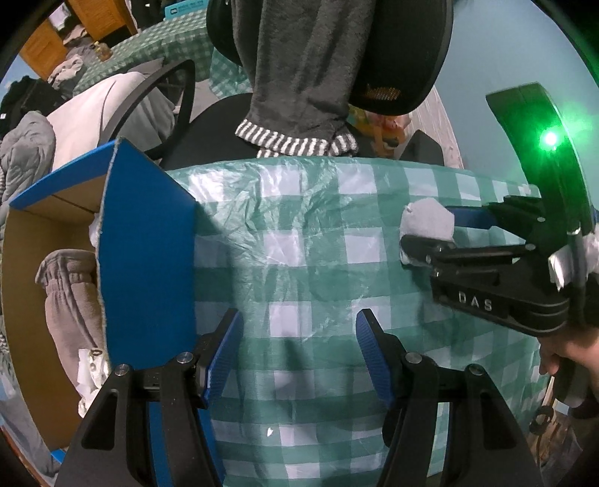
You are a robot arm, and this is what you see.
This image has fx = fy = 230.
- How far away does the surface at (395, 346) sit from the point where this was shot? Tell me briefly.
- Looking through the camera, the surface at (395, 346) is about 8.2 cm away.
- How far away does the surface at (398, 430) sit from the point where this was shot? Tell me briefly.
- Looking through the camera, the surface at (398, 430) is about 4.6 cm away.
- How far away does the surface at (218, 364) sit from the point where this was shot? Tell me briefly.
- Looking through the camera, the surface at (218, 364) is about 7.7 cm away.
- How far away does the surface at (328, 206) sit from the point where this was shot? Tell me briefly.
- Looking through the camera, the surface at (328, 206) is about 19.3 cm away.
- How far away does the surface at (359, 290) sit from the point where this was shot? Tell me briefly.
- Looking through the camera, the surface at (359, 290) is about 18.5 cm away.
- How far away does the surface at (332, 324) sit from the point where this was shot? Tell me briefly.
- Looking through the camera, the surface at (332, 324) is about 18.1 cm away.
